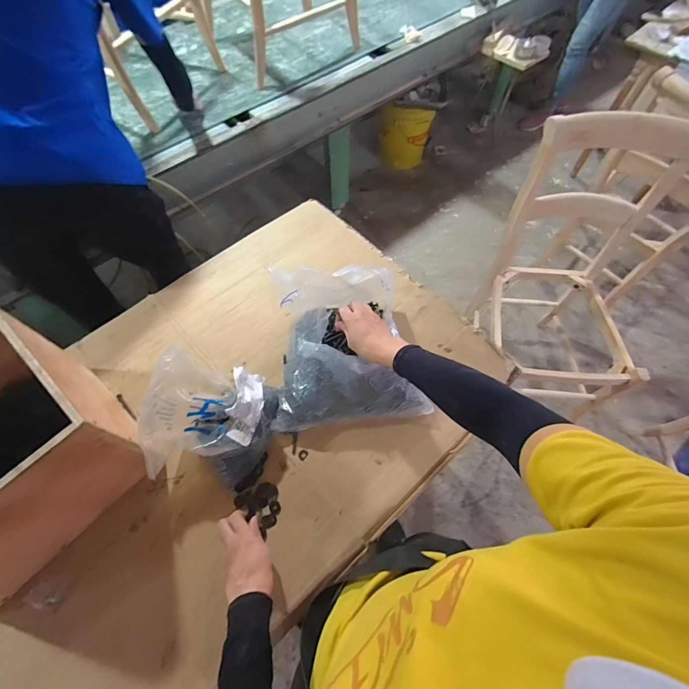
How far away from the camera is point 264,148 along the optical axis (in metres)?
1.44

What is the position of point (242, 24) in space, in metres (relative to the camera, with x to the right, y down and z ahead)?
(-0.466, -1.465, 1.680)

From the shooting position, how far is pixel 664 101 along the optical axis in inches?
44.88

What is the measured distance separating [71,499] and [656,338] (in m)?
2.09

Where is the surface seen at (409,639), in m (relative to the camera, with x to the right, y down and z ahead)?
(0.043, 0.196, 0.245)

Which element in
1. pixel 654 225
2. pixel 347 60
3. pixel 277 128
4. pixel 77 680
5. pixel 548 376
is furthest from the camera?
pixel 654 225

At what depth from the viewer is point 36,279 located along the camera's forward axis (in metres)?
0.86

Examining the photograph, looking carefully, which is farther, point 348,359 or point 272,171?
point 272,171

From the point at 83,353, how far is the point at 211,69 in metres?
1.38

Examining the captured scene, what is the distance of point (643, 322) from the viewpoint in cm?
168.7

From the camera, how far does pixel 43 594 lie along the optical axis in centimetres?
57.5

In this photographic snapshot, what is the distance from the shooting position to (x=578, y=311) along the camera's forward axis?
1.67 metres

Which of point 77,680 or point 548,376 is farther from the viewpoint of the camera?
point 548,376

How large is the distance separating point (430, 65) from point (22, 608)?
7.923ft

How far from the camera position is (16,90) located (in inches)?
24.39

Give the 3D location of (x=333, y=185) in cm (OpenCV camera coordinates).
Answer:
(-5.3, -78.9, 182.7)

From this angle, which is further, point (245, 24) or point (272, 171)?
point (272, 171)

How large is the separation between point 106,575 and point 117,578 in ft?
0.07

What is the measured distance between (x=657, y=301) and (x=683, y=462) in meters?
0.76

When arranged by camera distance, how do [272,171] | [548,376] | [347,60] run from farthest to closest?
[272,171] > [347,60] > [548,376]

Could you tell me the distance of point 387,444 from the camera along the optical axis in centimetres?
66.8

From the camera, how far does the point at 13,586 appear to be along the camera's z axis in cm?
56.9

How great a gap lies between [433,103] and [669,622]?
2350mm
